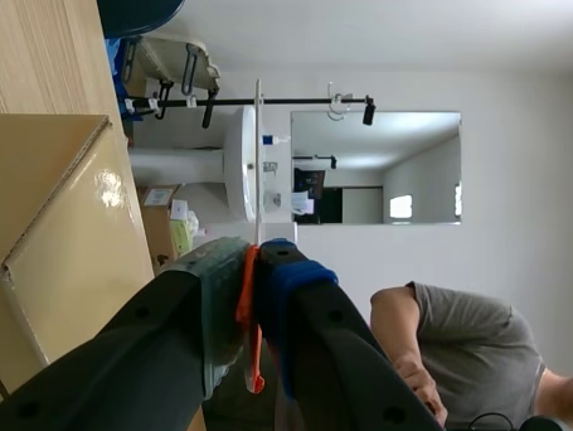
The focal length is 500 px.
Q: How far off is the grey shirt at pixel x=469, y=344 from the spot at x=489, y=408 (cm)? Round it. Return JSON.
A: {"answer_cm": 14}
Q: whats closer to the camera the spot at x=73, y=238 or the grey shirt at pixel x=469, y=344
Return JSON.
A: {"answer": "spot at x=73, y=238"}
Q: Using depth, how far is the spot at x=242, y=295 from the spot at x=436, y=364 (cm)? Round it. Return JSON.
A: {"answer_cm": 99}
